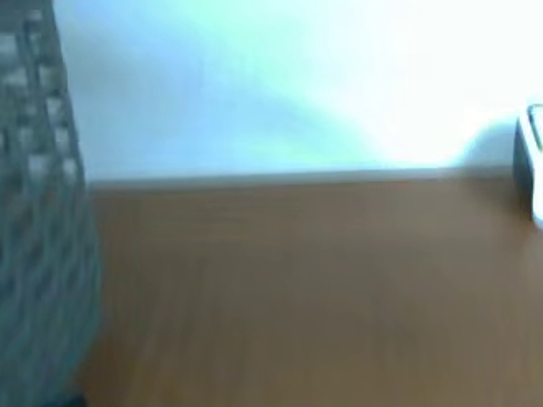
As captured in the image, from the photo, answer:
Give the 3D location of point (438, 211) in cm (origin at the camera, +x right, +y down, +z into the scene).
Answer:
(18.3, 0.9, 56.9)

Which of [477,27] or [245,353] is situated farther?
[477,27]

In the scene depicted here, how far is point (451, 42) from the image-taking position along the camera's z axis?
58.3cm

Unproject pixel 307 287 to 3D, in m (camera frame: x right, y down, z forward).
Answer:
(0.034, 0.076, 0.480)

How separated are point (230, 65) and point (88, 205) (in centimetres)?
27.2

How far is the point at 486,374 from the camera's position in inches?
14.29

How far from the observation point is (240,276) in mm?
508

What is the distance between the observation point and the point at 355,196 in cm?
61.5

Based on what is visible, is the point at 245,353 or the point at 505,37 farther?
the point at 505,37

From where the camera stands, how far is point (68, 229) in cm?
39.2

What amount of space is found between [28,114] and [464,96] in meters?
0.461

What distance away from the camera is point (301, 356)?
40.6 centimetres

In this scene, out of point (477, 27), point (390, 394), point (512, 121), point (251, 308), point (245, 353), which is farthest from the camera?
point (512, 121)

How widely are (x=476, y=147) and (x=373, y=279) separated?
267 millimetres

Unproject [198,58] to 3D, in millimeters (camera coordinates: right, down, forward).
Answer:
(-78, -163, 632)

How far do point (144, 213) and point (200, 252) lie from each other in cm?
11.8

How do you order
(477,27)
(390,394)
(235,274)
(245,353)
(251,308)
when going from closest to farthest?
(390,394), (245,353), (251,308), (235,274), (477,27)

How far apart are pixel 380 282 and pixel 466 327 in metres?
0.092

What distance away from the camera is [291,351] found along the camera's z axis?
41.1cm

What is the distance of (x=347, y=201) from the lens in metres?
0.609

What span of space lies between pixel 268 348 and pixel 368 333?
0.080 m

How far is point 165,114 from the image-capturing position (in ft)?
2.194

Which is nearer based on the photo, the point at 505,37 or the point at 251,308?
the point at 251,308
